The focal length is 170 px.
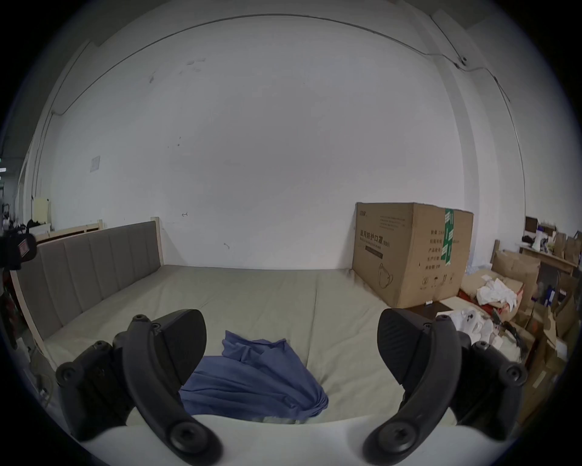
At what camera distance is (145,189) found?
3.453ft

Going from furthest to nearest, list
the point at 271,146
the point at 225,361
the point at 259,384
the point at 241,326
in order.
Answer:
the point at 271,146
the point at 241,326
the point at 225,361
the point at 259,384

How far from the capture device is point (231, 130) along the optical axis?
3.404ft

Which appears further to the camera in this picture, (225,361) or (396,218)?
(396,218)

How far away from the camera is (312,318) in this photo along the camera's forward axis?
645 mm

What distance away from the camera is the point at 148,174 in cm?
103.5

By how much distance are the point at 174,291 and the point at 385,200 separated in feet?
4.920

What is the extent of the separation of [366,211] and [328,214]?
26.4cm

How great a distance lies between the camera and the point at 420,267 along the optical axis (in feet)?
2.043

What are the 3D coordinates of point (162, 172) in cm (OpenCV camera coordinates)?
(-100.4, -47.7, 104.7)

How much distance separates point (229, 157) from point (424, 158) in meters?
1.583

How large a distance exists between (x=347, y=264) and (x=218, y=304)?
933 mm

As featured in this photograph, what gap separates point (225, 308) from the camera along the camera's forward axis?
0.678 meters

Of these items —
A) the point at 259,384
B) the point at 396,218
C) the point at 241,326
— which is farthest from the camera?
the point at 396,218

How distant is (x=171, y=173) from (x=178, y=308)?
3.284 ft

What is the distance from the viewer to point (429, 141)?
41.85 inches

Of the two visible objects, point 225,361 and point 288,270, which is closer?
point 225,361

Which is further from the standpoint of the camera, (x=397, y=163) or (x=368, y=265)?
(x=397, y=163)

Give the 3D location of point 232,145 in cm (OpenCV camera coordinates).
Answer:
(-40.8, -61.2, 105.8)

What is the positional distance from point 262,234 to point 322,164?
0.637 m

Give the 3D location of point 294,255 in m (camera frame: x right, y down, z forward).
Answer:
(0.028, 0.155, 1.200)

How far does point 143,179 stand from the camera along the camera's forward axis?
1.038 metres

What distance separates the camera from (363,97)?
1.016m
